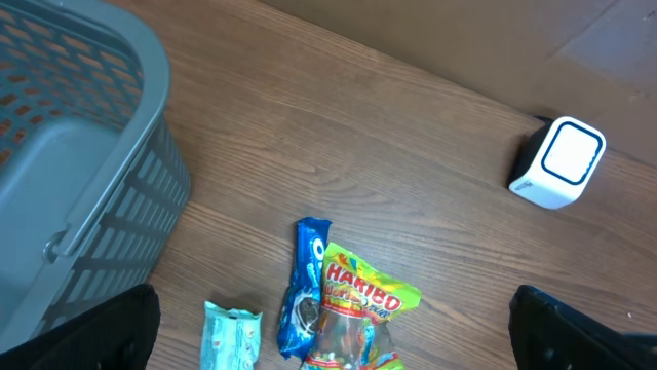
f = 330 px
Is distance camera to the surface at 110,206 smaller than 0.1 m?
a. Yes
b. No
b.
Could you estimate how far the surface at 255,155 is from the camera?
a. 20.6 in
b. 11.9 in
a.
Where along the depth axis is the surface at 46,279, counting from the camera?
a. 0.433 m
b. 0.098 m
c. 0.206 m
c.
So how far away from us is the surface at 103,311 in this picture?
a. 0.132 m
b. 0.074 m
b.
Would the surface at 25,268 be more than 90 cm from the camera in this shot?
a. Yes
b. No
b.
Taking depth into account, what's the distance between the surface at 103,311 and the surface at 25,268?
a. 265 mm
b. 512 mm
b.
